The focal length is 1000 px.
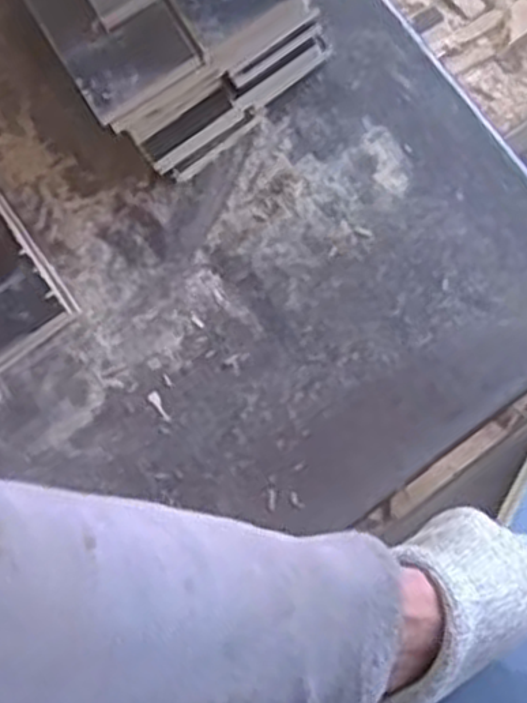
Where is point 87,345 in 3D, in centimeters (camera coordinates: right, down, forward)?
(-10.8, -0.5, 62.3)

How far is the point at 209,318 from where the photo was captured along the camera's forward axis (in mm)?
621

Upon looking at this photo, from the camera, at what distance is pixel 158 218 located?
2.069 ft

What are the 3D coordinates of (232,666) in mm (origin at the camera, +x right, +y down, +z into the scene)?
(-11, 114, 379)

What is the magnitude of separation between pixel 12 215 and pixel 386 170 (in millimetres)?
234

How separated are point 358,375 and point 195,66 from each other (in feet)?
0.68

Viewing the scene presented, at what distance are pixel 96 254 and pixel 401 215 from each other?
0.633ft

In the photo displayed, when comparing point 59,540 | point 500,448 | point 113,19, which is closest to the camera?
point 59,540

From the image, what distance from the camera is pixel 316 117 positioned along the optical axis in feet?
2.06

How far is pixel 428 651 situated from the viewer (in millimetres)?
434

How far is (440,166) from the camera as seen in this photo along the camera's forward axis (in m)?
0.62

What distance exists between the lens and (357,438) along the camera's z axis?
1.983 ft

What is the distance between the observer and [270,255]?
623 millimetres

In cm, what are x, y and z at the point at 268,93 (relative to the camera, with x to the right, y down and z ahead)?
(0.3, -16.2, 61.4)

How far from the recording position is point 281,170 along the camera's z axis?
62.8cm

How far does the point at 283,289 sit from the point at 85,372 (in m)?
0.13

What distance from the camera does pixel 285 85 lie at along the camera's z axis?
616mm

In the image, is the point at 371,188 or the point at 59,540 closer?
the point at 59,540

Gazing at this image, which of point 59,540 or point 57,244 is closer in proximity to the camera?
point 59,540

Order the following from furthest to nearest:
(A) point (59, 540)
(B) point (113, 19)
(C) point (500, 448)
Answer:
(C) point (500, 448)
(B) point (113, 19)
(A) point (59, 540)

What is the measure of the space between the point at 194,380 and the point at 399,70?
0.780ft

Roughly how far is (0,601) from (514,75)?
1.701 feet
